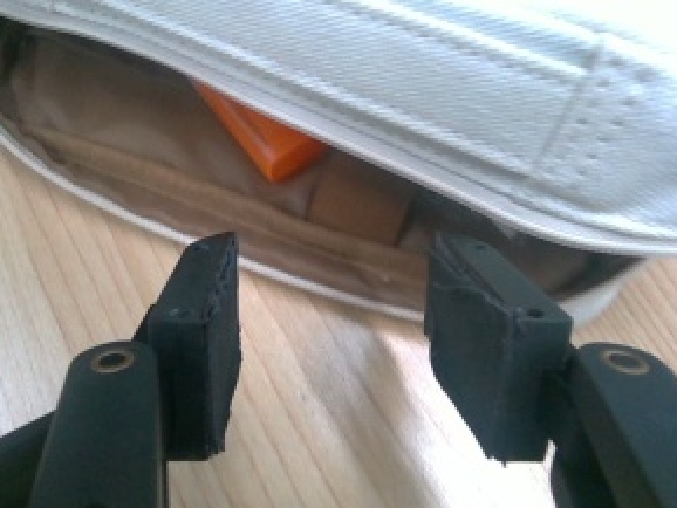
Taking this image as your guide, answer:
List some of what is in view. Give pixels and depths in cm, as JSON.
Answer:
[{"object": "orange block", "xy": [263, 139], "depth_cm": 14.0}]

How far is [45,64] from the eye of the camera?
6.21 inches

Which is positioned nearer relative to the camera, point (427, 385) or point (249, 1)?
point (249, 1)

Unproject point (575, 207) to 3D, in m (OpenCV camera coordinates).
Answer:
(0.047, -0.010, 0.107)

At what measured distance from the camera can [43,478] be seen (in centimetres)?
4.8

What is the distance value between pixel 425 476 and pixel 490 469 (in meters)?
0.02

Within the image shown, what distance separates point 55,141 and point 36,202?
0.064 ft

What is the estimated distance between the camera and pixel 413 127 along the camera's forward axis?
0.344 ft

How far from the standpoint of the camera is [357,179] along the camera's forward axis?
138mm

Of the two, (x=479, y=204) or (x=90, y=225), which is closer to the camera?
(x=479, y=204)

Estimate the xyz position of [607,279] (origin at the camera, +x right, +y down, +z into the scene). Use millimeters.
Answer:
(68, 6, 137)

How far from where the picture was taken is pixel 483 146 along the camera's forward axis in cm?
10.5

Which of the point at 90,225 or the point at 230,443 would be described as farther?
the point at 90,225

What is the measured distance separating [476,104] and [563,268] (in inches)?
2.34

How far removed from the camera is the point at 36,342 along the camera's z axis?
0.426 feet

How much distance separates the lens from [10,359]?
0.419 feet

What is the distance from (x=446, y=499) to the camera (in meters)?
0.12
